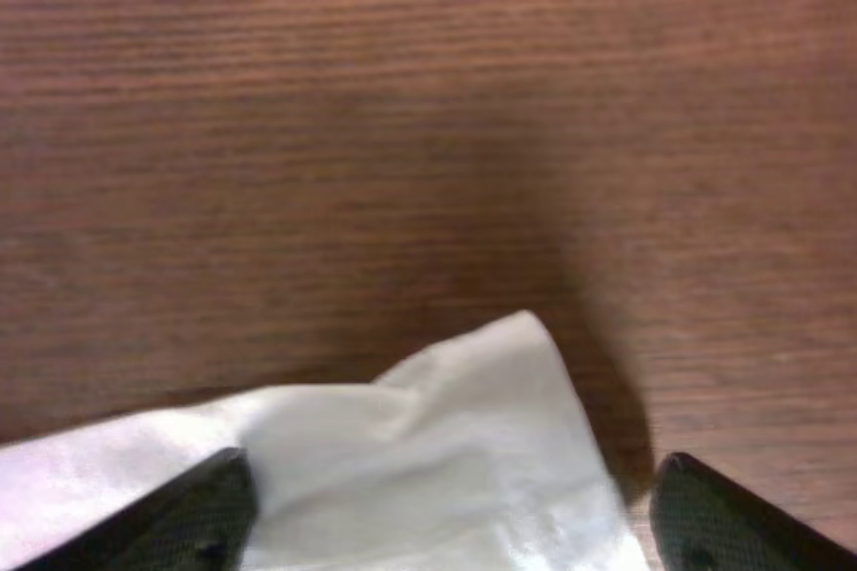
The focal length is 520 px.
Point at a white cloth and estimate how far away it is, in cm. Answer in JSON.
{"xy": [430, 473], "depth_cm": 10.0}
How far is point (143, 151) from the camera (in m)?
0.099
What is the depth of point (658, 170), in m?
0.102
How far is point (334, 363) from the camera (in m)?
0.100
